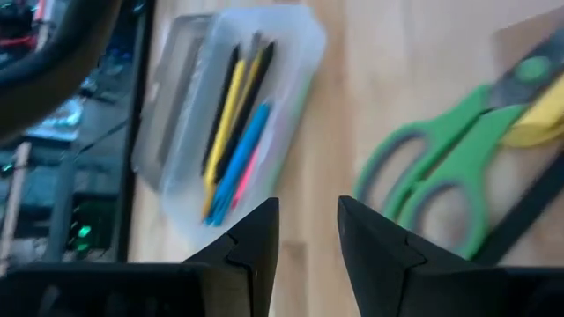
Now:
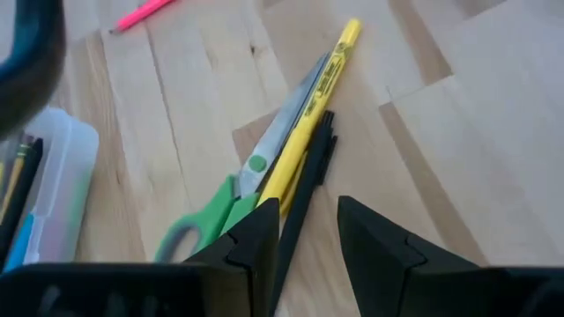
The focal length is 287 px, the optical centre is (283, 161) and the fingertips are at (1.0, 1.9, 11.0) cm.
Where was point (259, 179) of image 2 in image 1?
[533, 87]
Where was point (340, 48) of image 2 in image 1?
out of view
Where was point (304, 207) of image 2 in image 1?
out of view
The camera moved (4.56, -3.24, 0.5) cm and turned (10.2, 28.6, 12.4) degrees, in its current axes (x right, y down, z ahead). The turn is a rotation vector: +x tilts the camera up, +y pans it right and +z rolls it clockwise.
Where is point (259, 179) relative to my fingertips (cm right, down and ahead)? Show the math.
Same point in image 1: (533, 87)
Lens distortion: small
With the camera's turn undone = (533, 87) rotated by (-10.2, -28.6, -12.4) degrees = (333, 125)
Disparity in x = 333 − 259 = 74 px
Pixels from centre = 333 − 283 = 50 px
Depth = (focal length × move right − pixels from centre × move ahead) ÷ disparity = (287 × 4.56 − 50 × 0.5) ÷ 74 = (1308.72 − 25) ÷ 74 = 1283.72 ÷ 74 = 17.3 cm
Right of the camera = (x − centre x) × depth ÷ focal length = (259 − 283) × 17.3 ÷ 287 = -1.4 cm
Down from the camera = (y − centre y) × depth ÷ focal length = (179 − 161) × 17.3 ÷ 287 = 1.1 cm
Offset = (right, down, depth) − fingertips = (-1.4, 1.1, 17.3) − (1.0, 1.9, 11.0) = (-2.4, -0.8, 6.3) cm
Between the fingers? no
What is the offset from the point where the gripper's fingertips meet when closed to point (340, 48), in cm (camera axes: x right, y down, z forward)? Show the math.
Same point in image 1: out of view, so can't triangulate
Depth by eye ≈ 17.1 cm
Right of the camera = (x − centre x) × depth ÷ focal length = (340 − 283) × 17.1 ÷ 287 = 3.4 cm
Down from the camera = (y − centre y) × depth ÷ focal length = (48 − 161) × 17.1 ÷ 287 = -6.7 cm
Offset = (right, down, depth) − fingertips = (3.4, -6.7, 17.1) − (1.0, 1.9, 11.0) = (2.4, -8.6, 6.1) cm
Between the fingers? no
